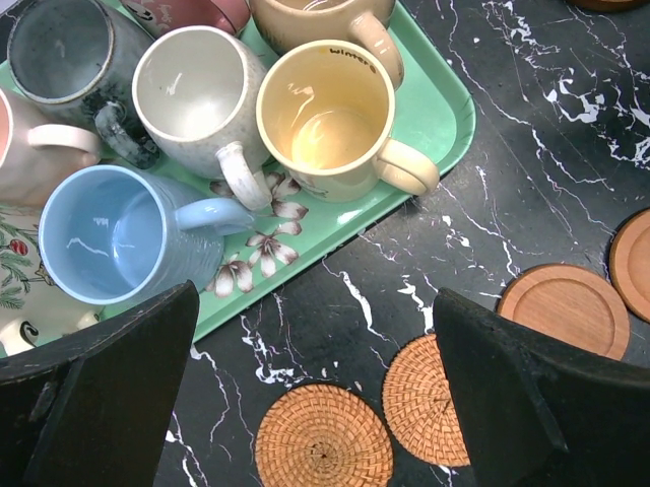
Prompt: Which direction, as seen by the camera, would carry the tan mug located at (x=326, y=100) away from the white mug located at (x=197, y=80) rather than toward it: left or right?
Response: right

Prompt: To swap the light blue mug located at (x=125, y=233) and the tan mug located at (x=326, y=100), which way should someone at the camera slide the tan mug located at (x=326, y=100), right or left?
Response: left

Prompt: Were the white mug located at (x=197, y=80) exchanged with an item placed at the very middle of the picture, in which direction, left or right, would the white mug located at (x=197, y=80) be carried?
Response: right

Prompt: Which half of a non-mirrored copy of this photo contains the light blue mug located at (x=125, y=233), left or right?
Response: left

